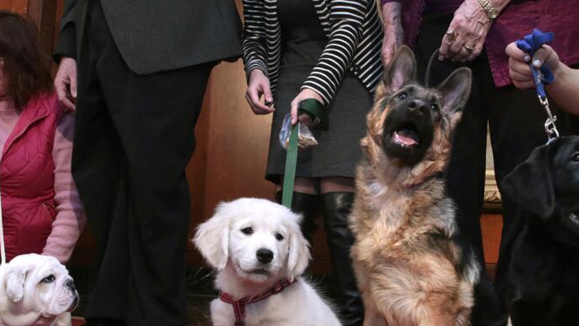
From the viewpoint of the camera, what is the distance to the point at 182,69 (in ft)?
9.33

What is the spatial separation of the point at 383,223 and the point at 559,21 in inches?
34.3

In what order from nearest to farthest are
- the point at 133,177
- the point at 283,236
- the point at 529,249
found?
the point at 529,249 < the point at 283,236 < the point at 133,177

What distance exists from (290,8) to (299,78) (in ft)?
0.88

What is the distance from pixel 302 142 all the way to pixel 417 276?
660 millimetres

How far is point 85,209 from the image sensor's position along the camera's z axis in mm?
3168

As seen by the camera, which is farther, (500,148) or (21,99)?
(21,99)

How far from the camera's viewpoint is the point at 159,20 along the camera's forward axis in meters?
2.80

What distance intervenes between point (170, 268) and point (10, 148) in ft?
3.48

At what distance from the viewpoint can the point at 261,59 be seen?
10.1 ft

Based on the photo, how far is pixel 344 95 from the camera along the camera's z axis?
288 cm

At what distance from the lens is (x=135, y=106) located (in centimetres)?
283

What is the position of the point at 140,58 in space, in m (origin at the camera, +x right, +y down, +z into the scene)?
(-0.53, -0.37, 2.78)

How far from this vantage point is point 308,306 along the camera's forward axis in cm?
217

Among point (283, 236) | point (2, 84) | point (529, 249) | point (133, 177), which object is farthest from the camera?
point (2, 84)

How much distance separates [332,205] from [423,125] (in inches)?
28.4

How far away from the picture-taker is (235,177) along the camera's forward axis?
6.82 m

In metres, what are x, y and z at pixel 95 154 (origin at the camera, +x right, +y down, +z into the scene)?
(-0.78, -0.03, 3.15)

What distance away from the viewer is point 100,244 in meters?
3.25

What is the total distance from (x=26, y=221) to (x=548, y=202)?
7.96 feet

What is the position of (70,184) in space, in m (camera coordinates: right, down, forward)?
(-0.96, 0.10, 3.46)

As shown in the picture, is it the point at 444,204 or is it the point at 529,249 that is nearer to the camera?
the point at 529,249
